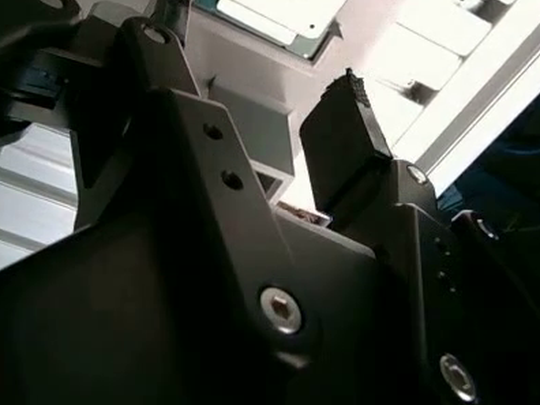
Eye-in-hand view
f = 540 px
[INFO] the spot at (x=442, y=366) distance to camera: 80 mm
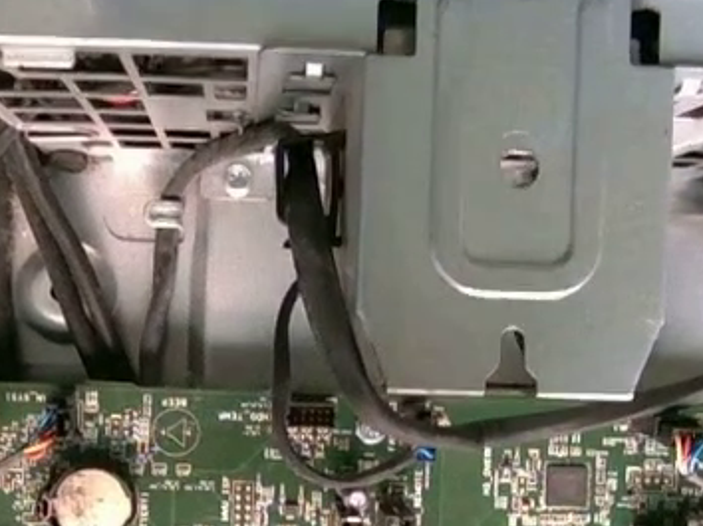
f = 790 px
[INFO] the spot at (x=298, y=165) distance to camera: 145 mm
